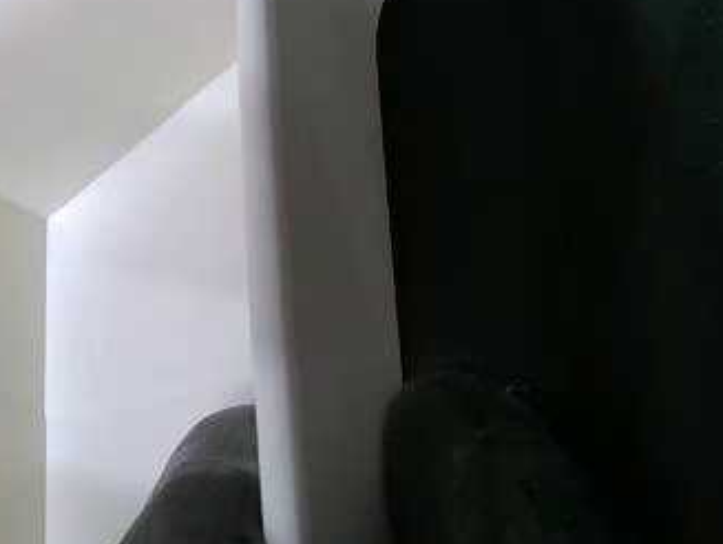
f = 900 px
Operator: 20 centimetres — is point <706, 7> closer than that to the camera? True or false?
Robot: True
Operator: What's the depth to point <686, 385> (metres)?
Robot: 0.092 metres or so.
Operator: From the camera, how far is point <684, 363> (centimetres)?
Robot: It's about 9.3 centimetres away.
